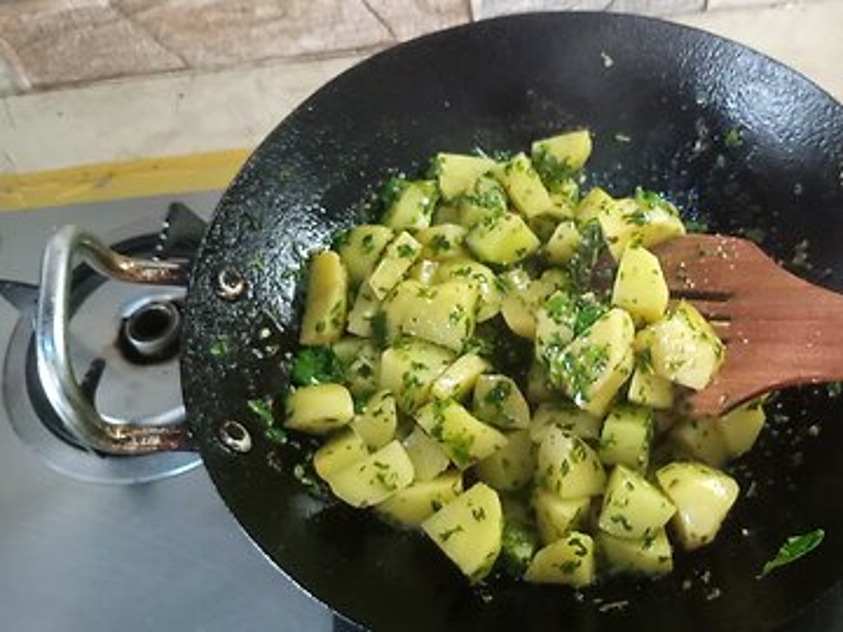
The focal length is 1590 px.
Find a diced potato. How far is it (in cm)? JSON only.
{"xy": [595, 361], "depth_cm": 60.2}
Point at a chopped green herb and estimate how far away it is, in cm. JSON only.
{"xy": [792, 551], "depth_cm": 59.0}
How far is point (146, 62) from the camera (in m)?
0.820
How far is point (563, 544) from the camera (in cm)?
58.5
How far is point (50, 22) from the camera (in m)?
0.779
